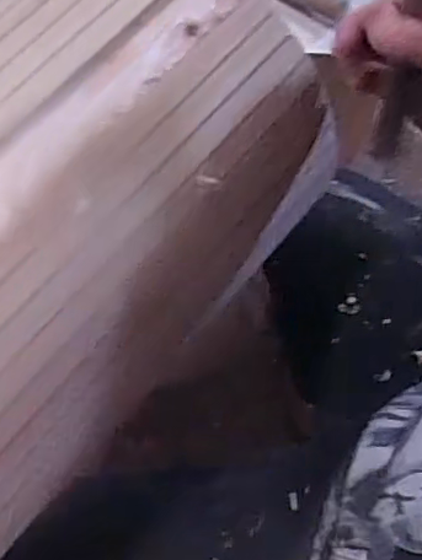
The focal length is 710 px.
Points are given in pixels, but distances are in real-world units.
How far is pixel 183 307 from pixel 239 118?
14.2cm

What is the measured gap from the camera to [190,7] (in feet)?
1.59

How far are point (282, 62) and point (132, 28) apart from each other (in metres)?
0.11

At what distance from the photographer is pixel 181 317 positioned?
52.2cm

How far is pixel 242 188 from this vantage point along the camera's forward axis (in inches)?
20.14

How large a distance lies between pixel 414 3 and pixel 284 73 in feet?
0.31

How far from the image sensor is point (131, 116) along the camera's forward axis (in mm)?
459

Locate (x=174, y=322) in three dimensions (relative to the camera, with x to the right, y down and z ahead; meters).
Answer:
(-0.027, 0.031, 0.518)

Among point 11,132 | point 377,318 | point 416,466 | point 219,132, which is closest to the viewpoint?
point 416,466

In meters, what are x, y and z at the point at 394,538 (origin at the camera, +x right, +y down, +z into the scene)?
(0.078, 0.110, 0.308)

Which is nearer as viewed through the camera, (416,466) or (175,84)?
(416,466)

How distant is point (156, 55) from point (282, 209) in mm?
162

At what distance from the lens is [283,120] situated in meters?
0.51

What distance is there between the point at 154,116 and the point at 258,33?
102mm

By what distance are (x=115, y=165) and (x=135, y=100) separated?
0.154 ft

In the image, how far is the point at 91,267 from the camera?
18.09 inches

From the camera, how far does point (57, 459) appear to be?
487 mm

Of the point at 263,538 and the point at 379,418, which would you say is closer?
the point at 379,418

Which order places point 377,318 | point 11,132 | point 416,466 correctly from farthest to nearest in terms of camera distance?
point 377,318 > point 11,132 > point 416,466

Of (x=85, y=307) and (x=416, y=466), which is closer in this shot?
(x=416, y=466)

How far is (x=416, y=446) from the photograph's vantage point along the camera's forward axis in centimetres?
35.4

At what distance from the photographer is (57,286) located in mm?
451

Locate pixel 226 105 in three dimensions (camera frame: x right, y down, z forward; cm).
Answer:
(1.0, -12.0, 48.5)
